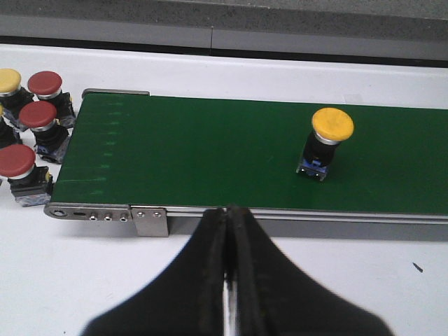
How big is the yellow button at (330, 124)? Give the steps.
Real span ≈ 3.7 cm
Edges: (312, 124), (353, 124)
Span in pixels = 353 − 312 = 41 px
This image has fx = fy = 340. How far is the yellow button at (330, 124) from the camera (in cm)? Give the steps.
Distance from the camera = focal length × real span / span in pixels = 340 × 3.7 / 41 = 30.7 cm
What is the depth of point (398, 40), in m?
0.55
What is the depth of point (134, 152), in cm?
36.7
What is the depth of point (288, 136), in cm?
39.7
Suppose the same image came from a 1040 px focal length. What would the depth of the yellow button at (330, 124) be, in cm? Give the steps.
Distance from the camera = focal length × real span / span in pixels = 1040 × 3.7 / 41 = 93.9 cm
